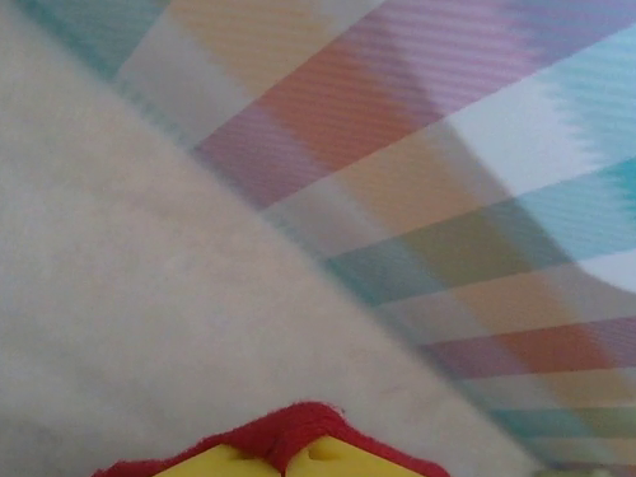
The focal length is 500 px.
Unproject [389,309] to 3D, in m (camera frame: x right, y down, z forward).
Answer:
(0.079, 0.079, 0.559)

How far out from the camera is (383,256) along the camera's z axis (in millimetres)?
489

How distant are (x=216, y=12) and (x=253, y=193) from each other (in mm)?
174

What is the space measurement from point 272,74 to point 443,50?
11.8 centimetres

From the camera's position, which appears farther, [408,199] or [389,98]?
[408,199]

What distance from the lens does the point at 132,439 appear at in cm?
32.7

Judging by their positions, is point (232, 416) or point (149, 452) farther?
point (232, 416)

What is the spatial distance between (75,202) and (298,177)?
182 mm

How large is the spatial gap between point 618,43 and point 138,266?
32.9cm

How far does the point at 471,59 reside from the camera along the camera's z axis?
313 mm

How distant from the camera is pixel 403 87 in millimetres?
340

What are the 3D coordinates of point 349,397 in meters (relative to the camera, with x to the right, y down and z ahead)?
(0.030, 0.154, 0.479)

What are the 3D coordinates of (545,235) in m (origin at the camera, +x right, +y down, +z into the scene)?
(0.179, -0.002, 0.408)

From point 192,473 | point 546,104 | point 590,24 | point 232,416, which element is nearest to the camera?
point 192,473

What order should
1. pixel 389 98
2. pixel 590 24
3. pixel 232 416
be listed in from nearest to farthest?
1. pixel 590 24
2. pixel 389 98
3. pixel 232 416

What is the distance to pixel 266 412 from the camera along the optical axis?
409mm

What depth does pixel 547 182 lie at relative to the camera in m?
0.367

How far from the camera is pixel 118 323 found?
341 millimetres

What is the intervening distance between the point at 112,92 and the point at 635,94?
0.357 metres

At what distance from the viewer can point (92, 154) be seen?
360mm

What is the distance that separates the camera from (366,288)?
540mm

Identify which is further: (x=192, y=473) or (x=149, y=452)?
(x=149, y=452)

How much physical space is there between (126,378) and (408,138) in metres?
0.264
